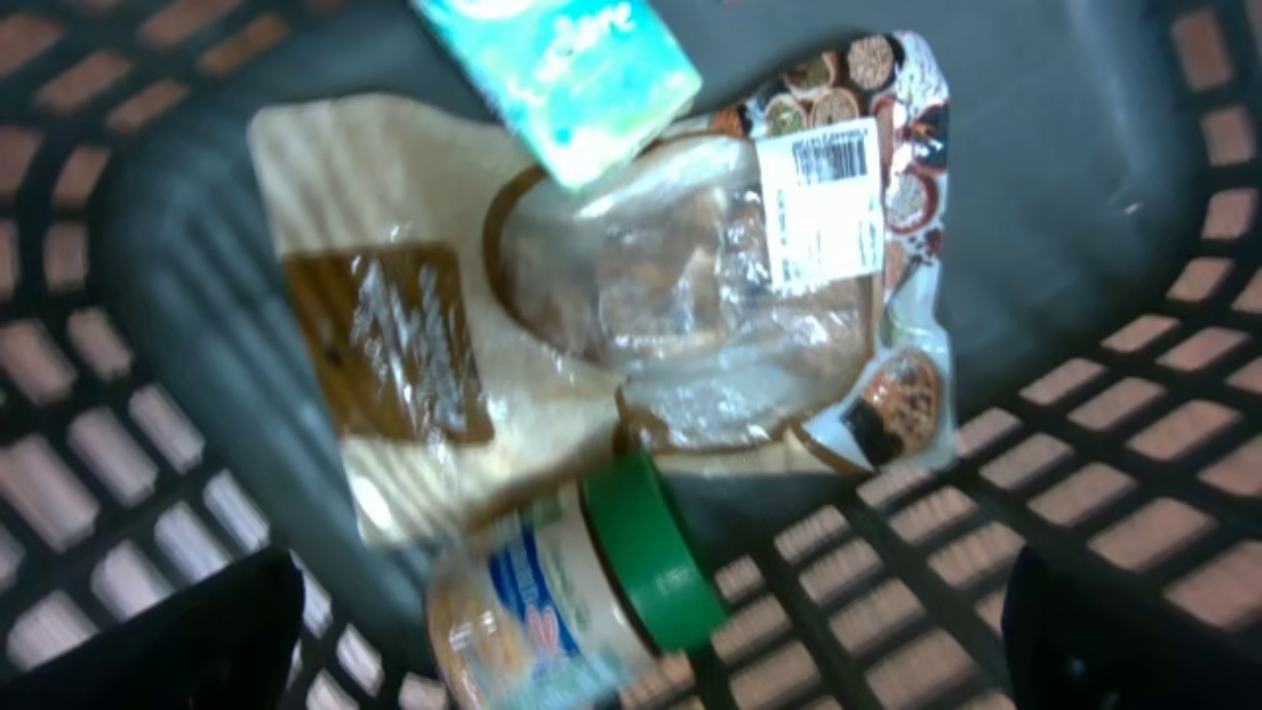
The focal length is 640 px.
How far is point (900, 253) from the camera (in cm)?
21.3
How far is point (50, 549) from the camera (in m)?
0.153
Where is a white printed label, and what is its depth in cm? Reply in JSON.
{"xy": [821, 160], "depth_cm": 20.3}
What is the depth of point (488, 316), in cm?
21.0
